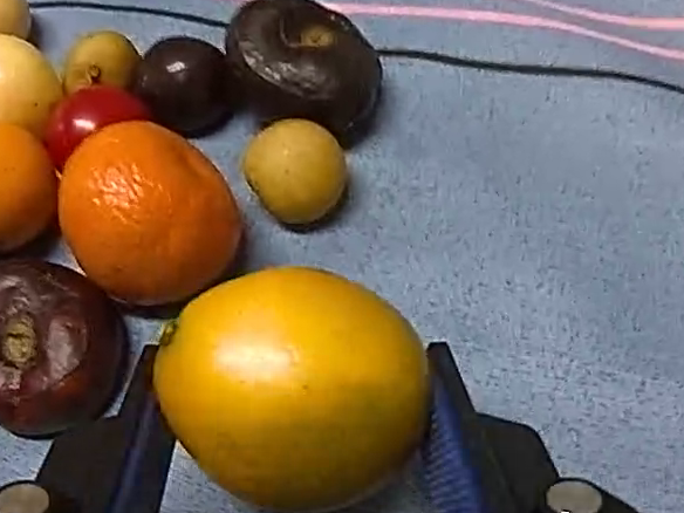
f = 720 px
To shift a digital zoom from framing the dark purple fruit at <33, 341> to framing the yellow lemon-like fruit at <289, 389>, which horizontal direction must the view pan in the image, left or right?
Right.
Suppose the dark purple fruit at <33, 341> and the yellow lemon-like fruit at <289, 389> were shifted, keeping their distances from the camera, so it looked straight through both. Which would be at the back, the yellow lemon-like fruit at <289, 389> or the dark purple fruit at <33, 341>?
The dark purple fruit.
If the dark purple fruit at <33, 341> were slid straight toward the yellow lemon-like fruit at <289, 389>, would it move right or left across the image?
Right.
